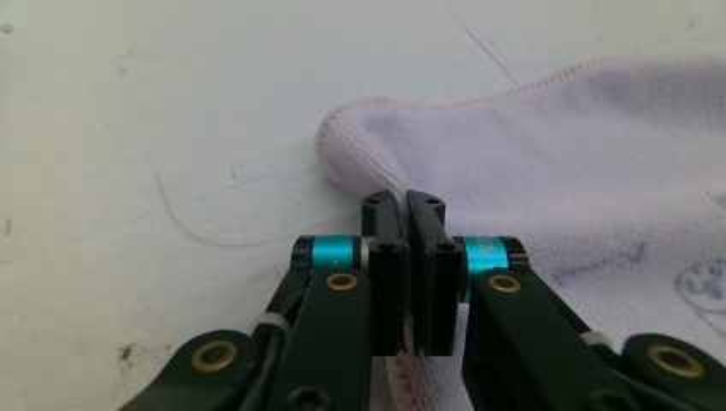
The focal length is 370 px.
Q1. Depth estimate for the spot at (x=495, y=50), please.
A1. About 6.7 inches

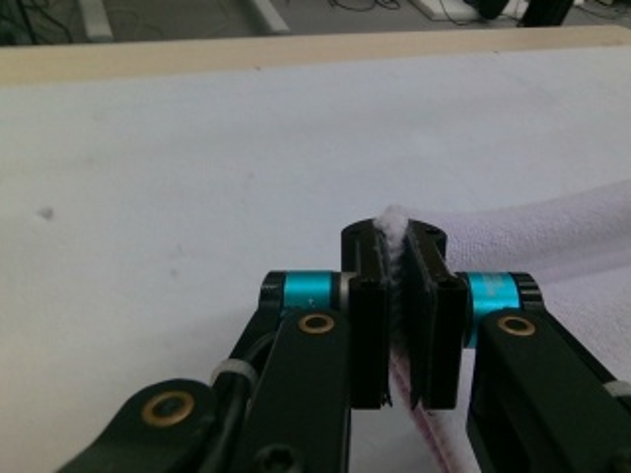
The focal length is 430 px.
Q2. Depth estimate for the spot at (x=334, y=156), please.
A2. About 8.9 inches

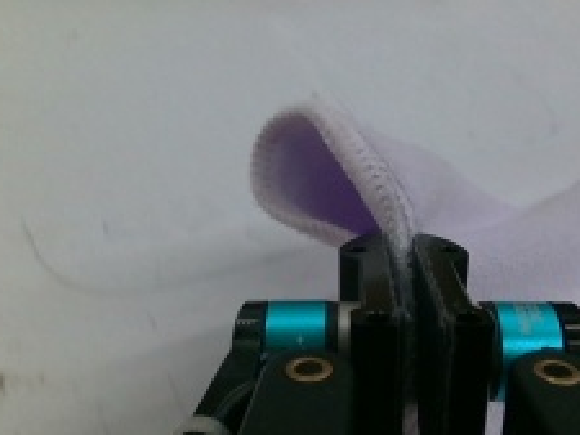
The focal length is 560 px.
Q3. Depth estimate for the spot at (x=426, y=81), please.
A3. About 12.0 inches

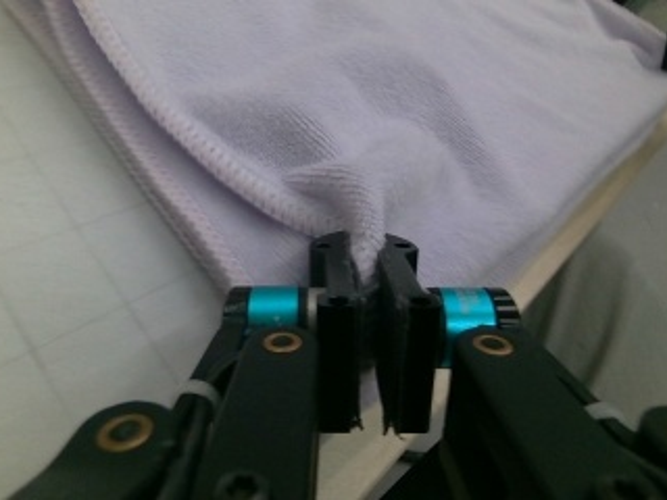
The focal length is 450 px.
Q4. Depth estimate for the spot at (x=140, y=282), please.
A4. About 4.2 inches

